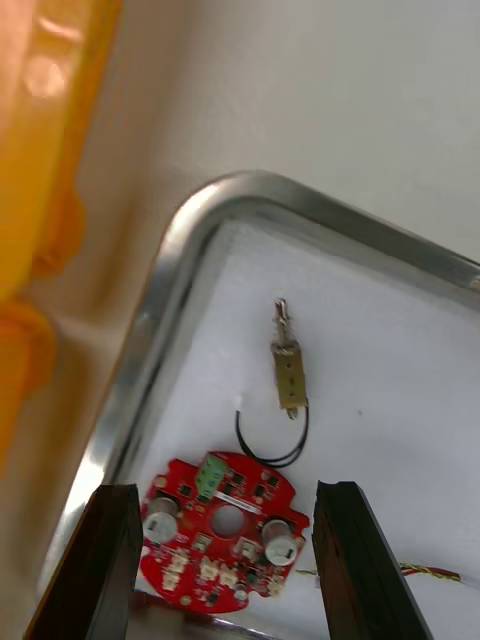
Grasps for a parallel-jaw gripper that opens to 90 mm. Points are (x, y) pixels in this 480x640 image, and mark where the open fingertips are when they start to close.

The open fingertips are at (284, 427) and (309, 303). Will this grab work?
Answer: Yes

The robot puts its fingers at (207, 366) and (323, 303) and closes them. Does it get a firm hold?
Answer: No

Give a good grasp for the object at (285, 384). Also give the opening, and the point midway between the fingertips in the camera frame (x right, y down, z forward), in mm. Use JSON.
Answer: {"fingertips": [[249, 363], [320, 354]], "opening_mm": 36, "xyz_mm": [28, 24, 198]}

